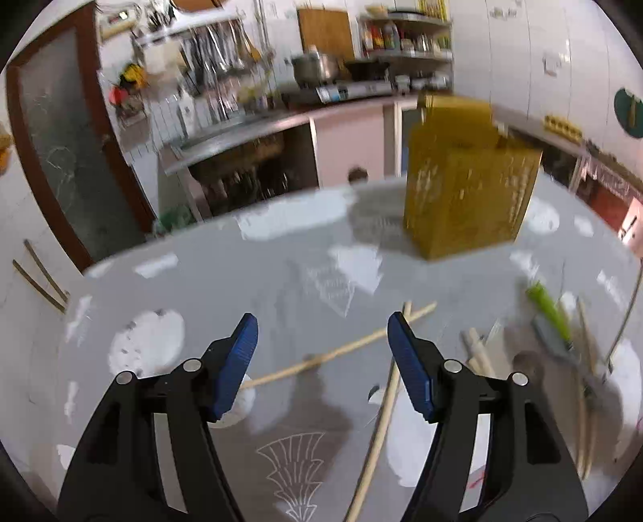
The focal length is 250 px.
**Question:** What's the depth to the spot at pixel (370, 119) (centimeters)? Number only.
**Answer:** 116.8

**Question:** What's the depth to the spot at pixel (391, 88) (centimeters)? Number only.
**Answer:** 114.5

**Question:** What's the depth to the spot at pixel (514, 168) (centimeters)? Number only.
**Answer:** 18.4

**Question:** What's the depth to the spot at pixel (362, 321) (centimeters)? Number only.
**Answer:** 21.3

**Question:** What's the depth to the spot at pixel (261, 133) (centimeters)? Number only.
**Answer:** 81.8

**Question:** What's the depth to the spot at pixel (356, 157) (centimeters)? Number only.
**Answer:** 126.3

